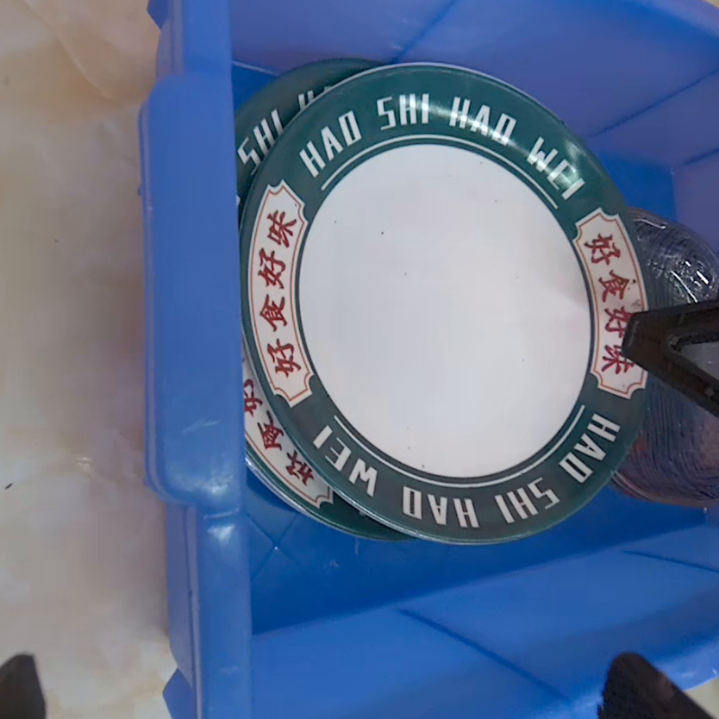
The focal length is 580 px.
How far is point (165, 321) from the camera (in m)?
0.123
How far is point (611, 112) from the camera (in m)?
0.306
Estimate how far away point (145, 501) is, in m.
0.209
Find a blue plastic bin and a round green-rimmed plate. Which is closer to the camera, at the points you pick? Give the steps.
Blue plastic bin: at (380, 675), depth ≈ 18.6 cm
Round green-rimmed plate: at (444, 272), depth ≈ 23.7 cm
Compare the depths: 18.6 < 23.7
Closer to the camera: blue plastic bin
